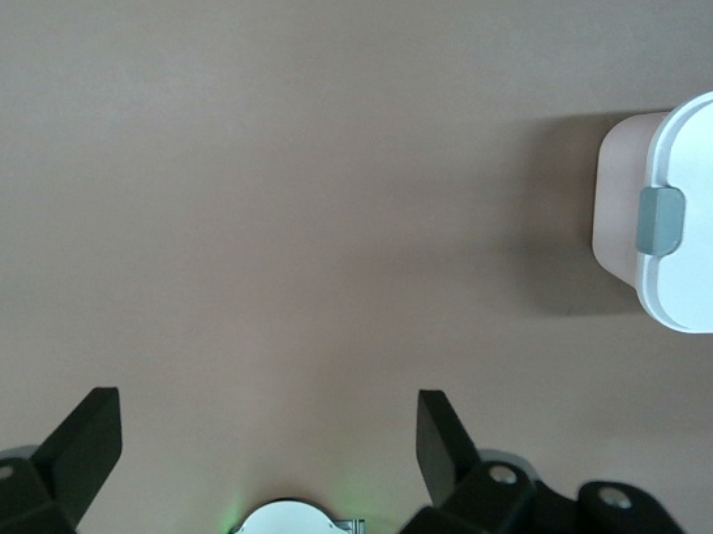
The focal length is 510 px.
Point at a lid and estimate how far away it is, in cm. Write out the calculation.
Position in the image: (677, 196)
Endpoints: (675, 111), (675, 328)
Apparent size = 328 - 111 = 217 px
Physical size: about 21.3 cm
Depth = focal length * physical size / apparent size = 510 * 21.3 / 217 = 50.1 cm
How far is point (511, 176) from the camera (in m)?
0.620
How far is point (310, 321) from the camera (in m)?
0.660
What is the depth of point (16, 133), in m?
0.613
